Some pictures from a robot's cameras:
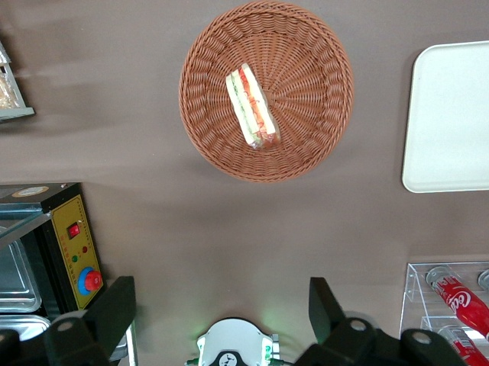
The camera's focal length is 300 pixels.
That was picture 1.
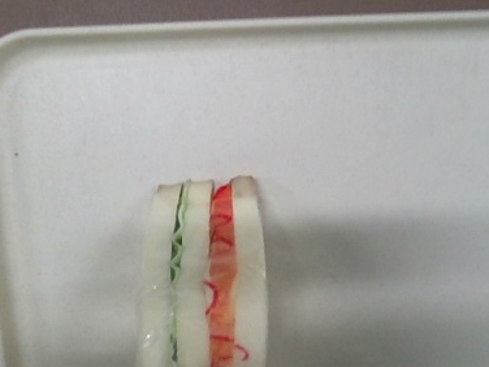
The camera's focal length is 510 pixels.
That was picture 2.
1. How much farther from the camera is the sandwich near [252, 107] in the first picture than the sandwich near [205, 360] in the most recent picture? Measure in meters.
0.296 m
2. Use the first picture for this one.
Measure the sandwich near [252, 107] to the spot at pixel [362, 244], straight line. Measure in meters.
0.385 m
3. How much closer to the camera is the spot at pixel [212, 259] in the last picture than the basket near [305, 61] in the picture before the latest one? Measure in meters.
0.316 m
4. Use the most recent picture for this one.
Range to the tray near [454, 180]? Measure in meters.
0.243 m
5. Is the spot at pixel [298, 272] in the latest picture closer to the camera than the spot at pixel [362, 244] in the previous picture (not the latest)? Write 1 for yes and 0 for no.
1
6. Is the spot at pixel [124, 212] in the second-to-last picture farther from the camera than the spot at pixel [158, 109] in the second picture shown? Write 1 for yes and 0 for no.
1
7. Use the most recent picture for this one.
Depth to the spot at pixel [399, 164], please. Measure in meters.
0.242 m
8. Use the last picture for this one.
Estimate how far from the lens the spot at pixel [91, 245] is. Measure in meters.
0.239 m
